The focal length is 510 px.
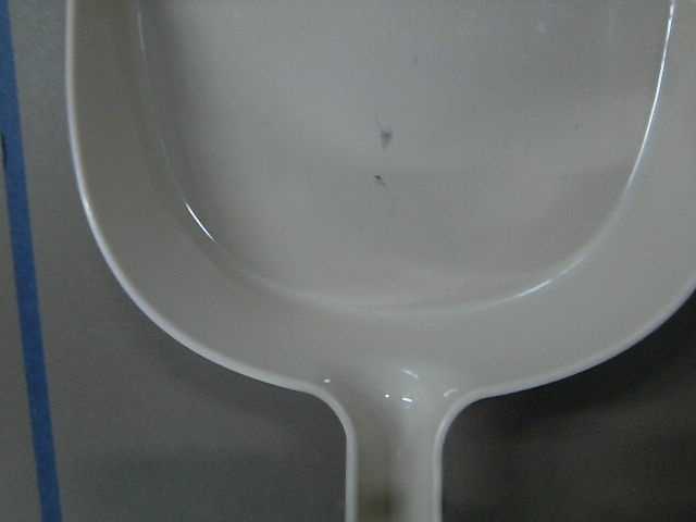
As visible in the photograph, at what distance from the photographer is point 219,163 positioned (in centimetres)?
20.7

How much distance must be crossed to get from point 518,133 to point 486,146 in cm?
1.3

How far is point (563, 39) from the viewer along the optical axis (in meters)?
0.192

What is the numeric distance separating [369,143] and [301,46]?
47mm

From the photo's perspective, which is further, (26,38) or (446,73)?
(26,38)

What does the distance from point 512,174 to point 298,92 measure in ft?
0.298

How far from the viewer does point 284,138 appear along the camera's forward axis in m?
0.204

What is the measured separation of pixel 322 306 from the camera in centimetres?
20.5

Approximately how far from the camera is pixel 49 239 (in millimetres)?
225

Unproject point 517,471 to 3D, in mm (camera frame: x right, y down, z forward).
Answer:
(71, 88, 213)

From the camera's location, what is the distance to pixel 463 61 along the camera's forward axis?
0.196 m

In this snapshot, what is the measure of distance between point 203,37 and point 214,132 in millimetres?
38

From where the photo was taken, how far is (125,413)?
0.228 m

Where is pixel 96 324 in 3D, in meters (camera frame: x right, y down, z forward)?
(-0.113, 0.027, 0.227)

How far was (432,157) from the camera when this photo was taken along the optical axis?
20.0 cm

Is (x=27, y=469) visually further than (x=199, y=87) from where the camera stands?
Yes

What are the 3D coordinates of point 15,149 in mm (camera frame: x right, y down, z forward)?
(-148, -51, 223)

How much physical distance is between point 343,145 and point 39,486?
211 millimetres

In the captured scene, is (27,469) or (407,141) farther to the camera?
(27,469)

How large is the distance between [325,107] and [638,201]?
12.6 cm

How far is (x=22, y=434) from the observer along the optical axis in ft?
0.768
